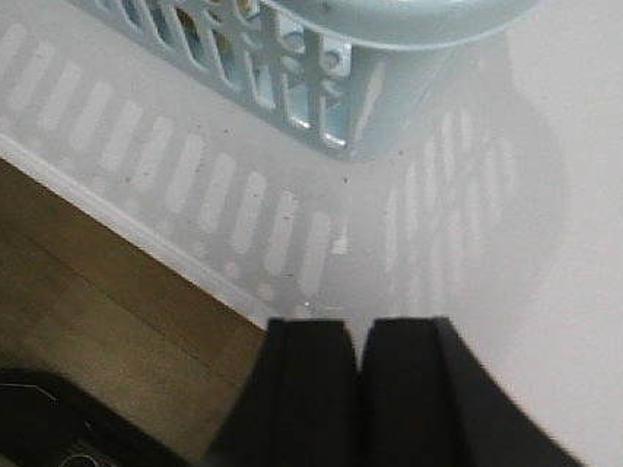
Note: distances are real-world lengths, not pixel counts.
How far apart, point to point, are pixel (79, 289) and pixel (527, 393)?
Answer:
96.7 cm
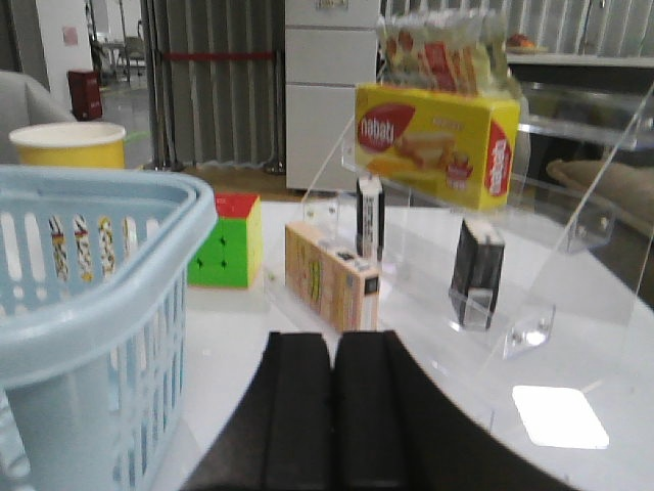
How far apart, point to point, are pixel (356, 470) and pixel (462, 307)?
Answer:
34.2 cm
